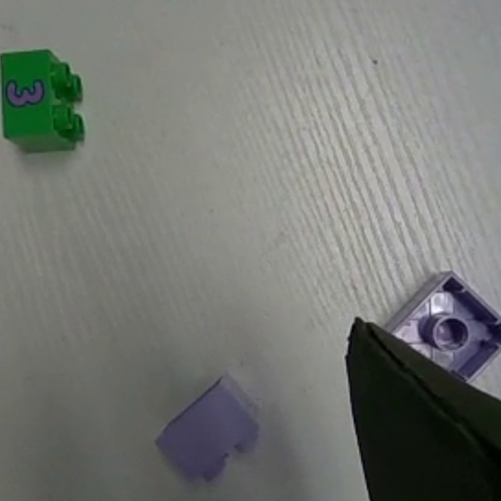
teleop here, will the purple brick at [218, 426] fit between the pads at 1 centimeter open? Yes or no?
No
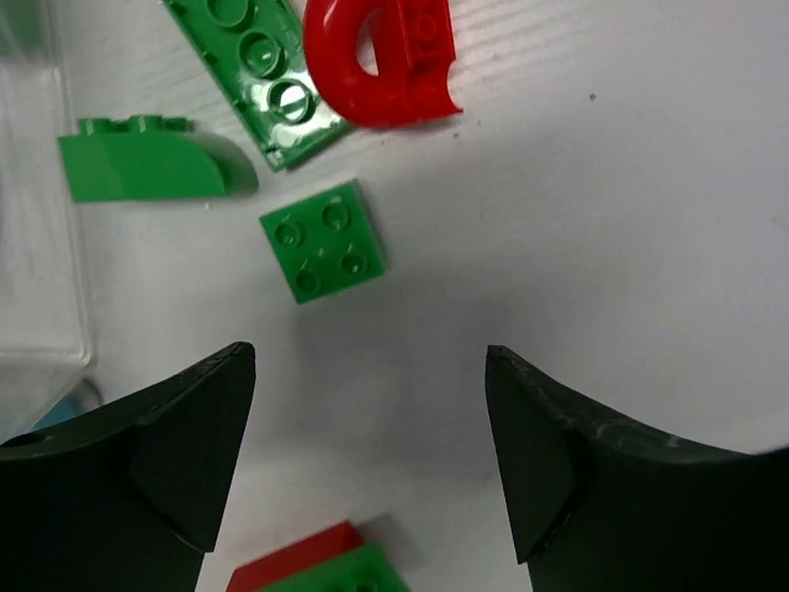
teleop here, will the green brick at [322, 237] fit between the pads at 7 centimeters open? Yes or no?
Yes
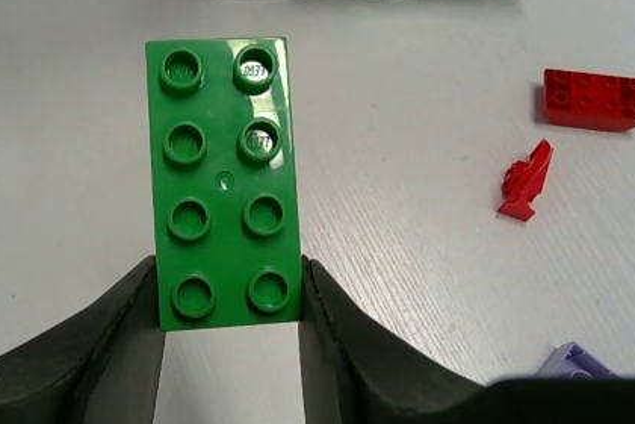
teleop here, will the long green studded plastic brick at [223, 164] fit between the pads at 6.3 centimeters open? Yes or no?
Yes
